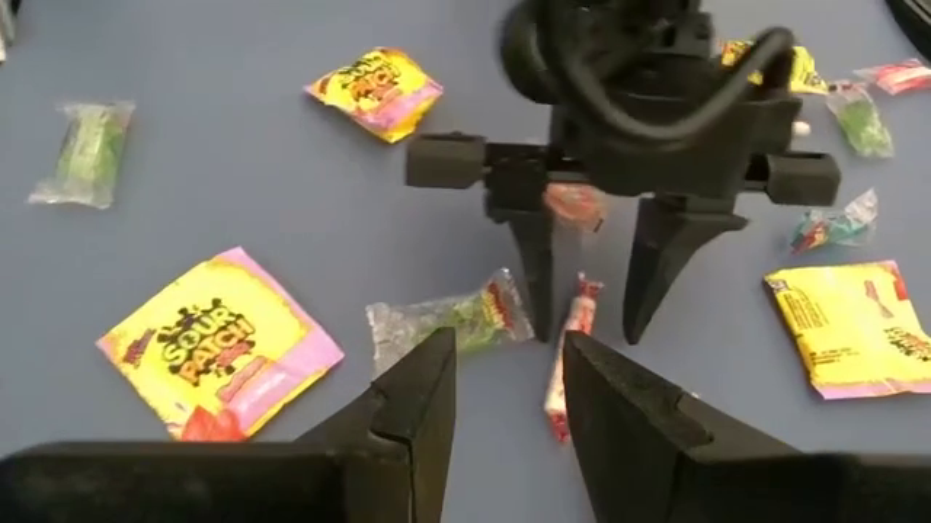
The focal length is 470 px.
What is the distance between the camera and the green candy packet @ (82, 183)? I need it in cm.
25.0 cm

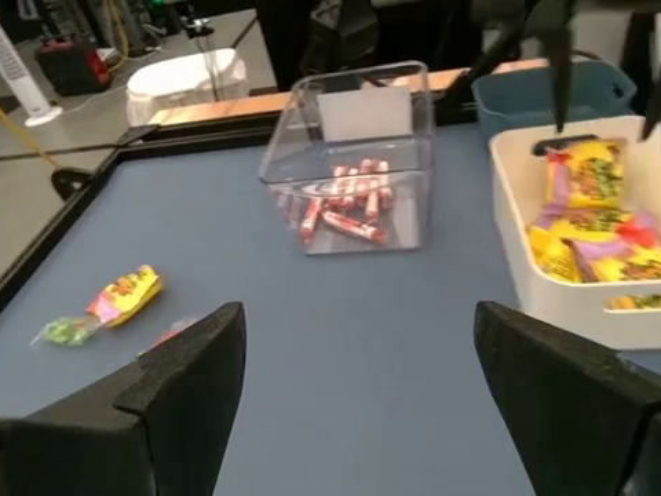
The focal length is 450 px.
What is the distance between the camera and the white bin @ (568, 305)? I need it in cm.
28.7 cm

